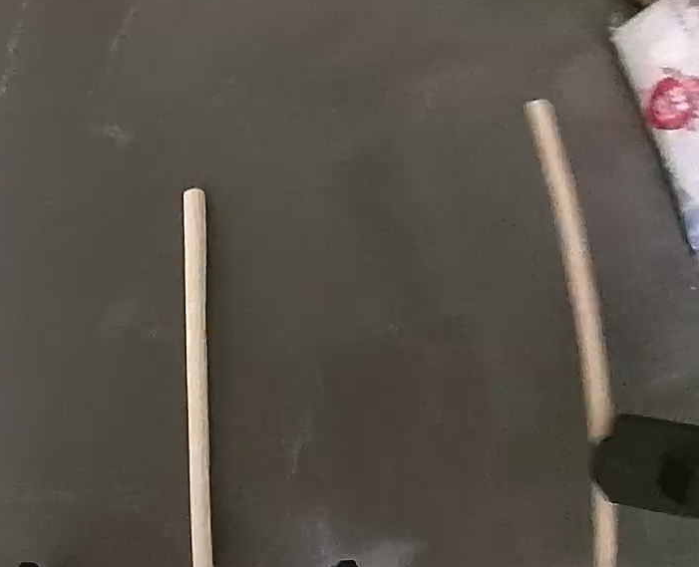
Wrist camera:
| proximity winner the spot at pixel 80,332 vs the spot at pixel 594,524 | spot at pixel 80,332 |
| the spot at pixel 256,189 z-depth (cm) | 15.3 |
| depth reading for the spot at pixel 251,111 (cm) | 15.9 |
